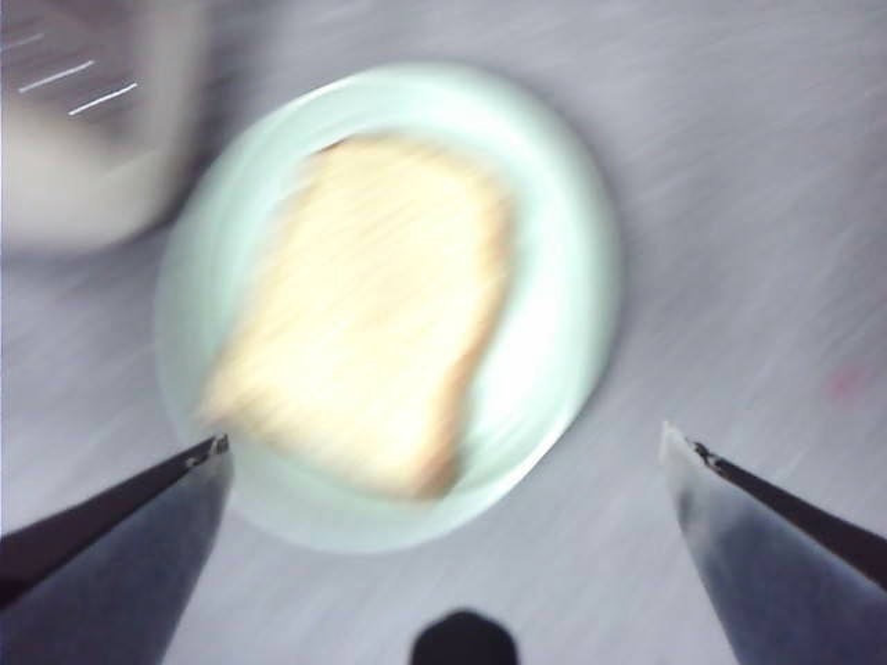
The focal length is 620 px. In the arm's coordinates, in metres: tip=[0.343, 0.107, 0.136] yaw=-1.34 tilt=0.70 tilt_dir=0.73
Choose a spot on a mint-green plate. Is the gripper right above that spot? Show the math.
Mint-green plate: pixel (546, 353)
Going straight down, the gripper lands at: (569, 464)
Offset right in the picture ≈ -0.007 m
Offset up in the picture ≈ 0.044 m
Picture right, in the arm's axes = (cos(yaw), sin(yaw)) = (cos(-1.34), sin(-1.34)) = (0.229, -0.973)
Picture up, in the arm's axes = (-sin(yaw), cos(yaw)) = (0.973, 0.229)
Move = offset right × picture right + offset up × picture up = -0.007 × (0.229, -0.973) + 0.044 × (0.973, 0.229) = (0.041, 0.017) m
Target = tip + move = (0.343, 0.107) + (0.041, 0.017) = (0.384, 0.124) m
Length of the move = √(0.041² + 0.017²) = 0.044 m
Lined up (within 0.02 m)? 0.044 ≥ 0.02, so no
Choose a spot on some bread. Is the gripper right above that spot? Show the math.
Bread: pixel (349, 359)
Going straight down, the gripper lands at: (569, 464)
Offset right in the picture ≈ -0.087 m
Offset up in the picture ≈ 0.042 m
Picture right, in the arm's axes = (cos(yaw), sin(yaw)) = (cos(-1.34), sin(-1.34)) = (0.229, -0.973)
Picture up, in the arm's axes = (-sin(yaw), cos(yaw)) = (0.973, 0.229)
Move = offset right × picture right + offset up × picture up = -0.087 × (0.229, -0.973) + 0.042 × (0.973, 0.229) = (0.021, 0.094) m
Target = tip + move = (0.343, 0.107) + (0.021, 0.094) = (0.364, 0.201) m
Length of the move = √(0.021² + 0.094²) = 0.096 m
Lined up (within 0.02 m)? 0.096 ≥ 0.02, so no
